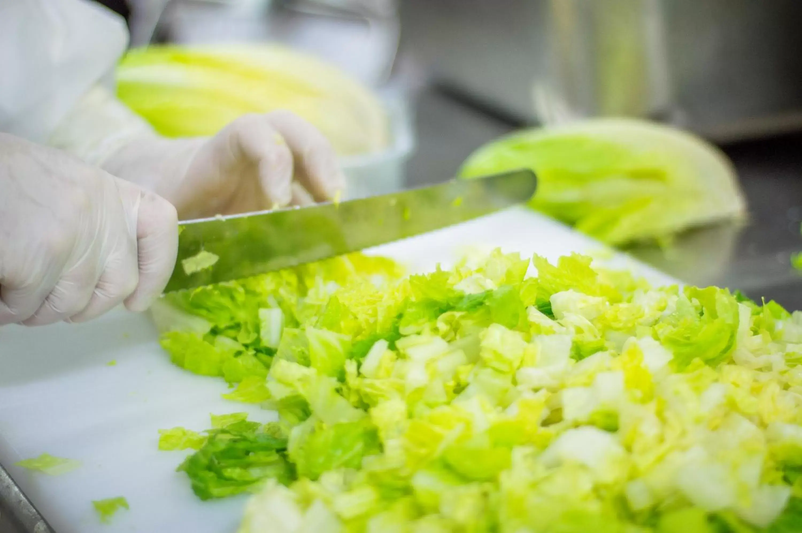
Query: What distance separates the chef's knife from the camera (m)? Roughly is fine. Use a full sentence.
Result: The chef's knife has a depth from the camera of 0.70 metres.
